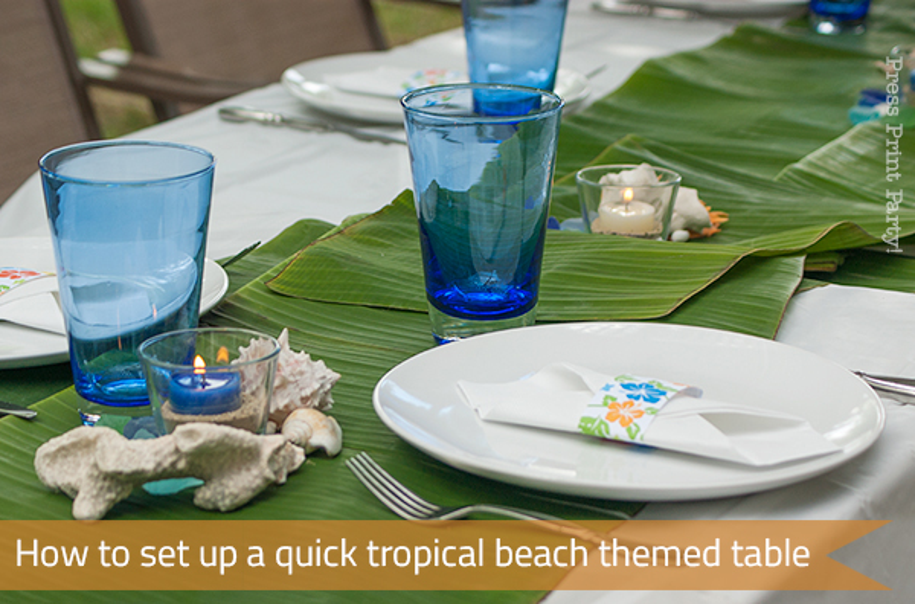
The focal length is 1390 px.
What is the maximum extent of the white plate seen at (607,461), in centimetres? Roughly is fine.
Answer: 28 centimetres.
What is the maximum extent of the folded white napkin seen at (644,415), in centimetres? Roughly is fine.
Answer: 20 centimetres.
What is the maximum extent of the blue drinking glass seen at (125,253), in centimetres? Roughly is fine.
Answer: 14 centimetres.
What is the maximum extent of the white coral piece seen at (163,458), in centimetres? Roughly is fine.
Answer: 13 centimetres.
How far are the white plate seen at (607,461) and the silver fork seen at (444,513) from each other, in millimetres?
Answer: 88 millimetres.
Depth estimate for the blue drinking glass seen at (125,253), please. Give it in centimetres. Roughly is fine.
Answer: 74 centimetres.
